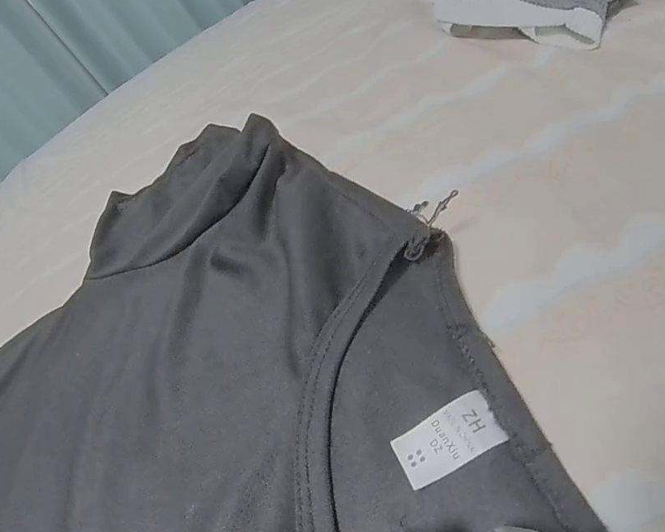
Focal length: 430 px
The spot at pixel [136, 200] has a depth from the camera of 333mm.
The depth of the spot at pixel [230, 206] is 265mm.
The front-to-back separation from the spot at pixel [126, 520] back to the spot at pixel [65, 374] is 90mm.
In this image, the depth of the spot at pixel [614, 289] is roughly 133mm.
